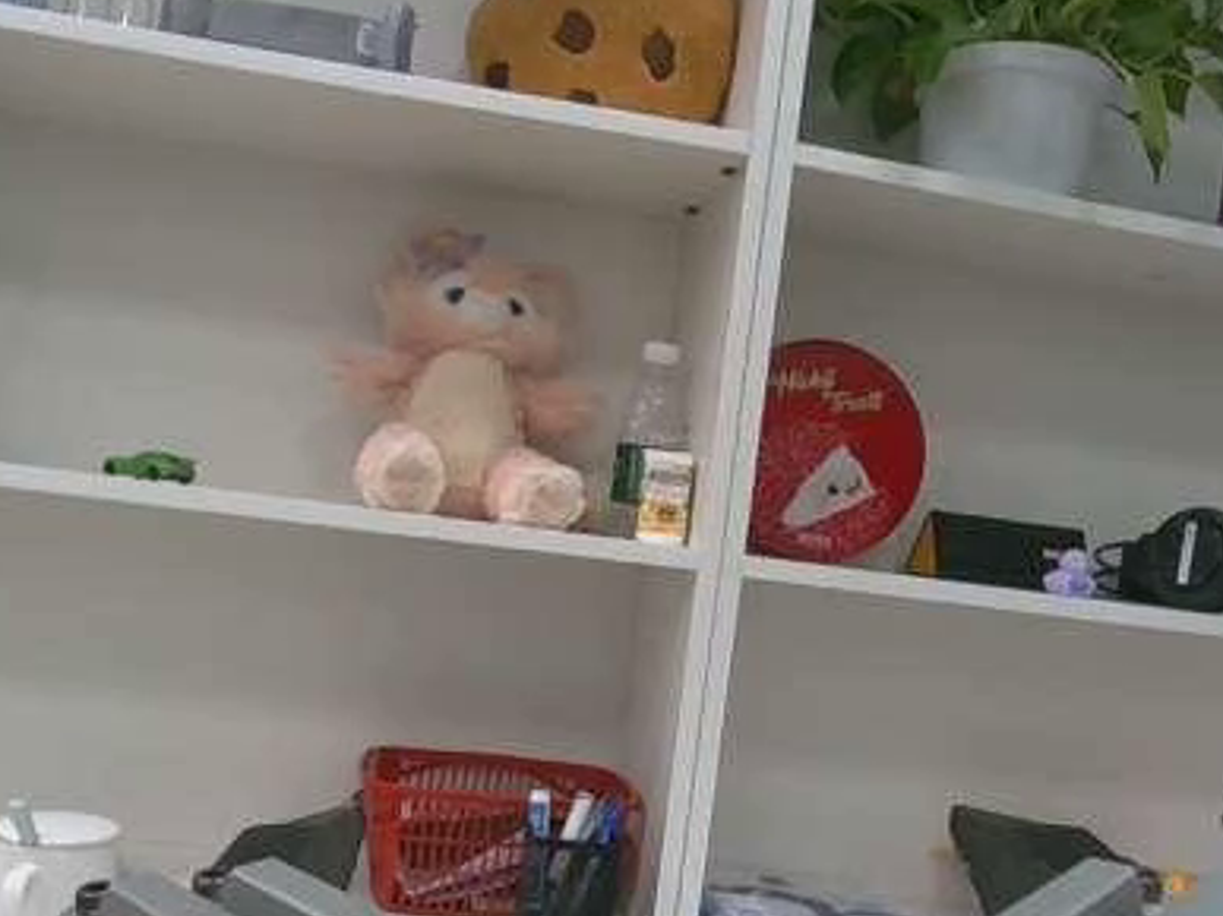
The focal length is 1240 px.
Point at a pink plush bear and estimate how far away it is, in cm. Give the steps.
Pixel: (466, 380)
Edge pixels: (342, 363), (581, 387)
Span in pixels = sqrt((581 - 342)^2 + (387 - 363)^2) = 240 px
Actual span: about 21.7 cm
Depth = focal length * actual span / span in pixels = 1240 * 21.7 / 240 = 112.1 cm
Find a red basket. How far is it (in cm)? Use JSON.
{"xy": [444, 813], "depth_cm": 105.4}
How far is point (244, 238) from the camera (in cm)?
118.5
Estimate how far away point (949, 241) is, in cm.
119.0
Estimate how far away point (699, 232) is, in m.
1.176
